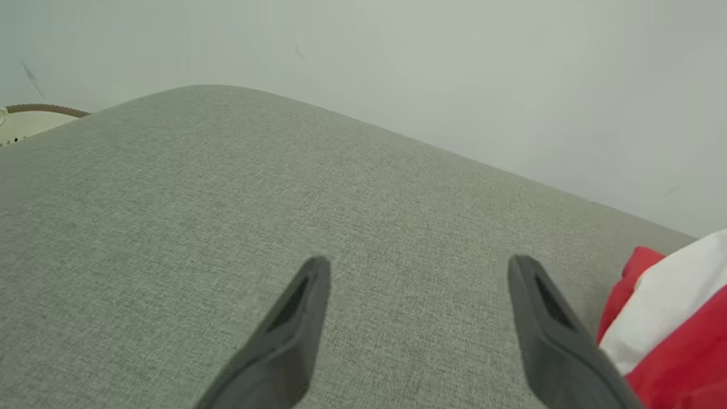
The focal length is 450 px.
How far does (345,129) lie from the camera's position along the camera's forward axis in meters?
0.43

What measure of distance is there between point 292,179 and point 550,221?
8.00 inches

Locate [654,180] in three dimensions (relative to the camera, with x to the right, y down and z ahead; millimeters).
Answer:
(386, -34, 558)

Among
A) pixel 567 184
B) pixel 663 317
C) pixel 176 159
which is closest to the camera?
pixel 663 317

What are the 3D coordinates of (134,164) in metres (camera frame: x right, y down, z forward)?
(-0.150, -0.026, 0.311)

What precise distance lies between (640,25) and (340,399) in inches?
21.30

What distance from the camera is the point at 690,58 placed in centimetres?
49.4

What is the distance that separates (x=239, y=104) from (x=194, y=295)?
10.30 inches

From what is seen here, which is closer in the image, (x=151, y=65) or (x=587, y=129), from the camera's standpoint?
(x=587, y=129)

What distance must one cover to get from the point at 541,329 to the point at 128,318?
0.19 metres

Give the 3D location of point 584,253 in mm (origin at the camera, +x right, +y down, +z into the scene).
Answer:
(161, 36, 311)

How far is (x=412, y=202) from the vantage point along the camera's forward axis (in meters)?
0.32

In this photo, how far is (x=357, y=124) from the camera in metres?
0.47

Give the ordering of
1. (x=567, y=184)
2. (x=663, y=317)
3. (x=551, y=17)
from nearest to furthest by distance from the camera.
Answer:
(x=663, y=317) → (x=551, y=17) → (x=567, y=184)

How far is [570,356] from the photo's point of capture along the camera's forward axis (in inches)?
2.82

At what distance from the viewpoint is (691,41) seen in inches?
19.18

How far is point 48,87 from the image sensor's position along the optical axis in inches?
29.38

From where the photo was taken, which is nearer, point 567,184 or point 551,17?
point 551,17

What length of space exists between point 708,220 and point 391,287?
55.2 cm

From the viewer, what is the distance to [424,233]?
292 mm

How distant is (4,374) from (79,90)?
674 mm

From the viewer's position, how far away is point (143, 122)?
37.5 centimetres

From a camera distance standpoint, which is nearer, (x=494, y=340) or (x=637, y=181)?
(x=494, y=340)
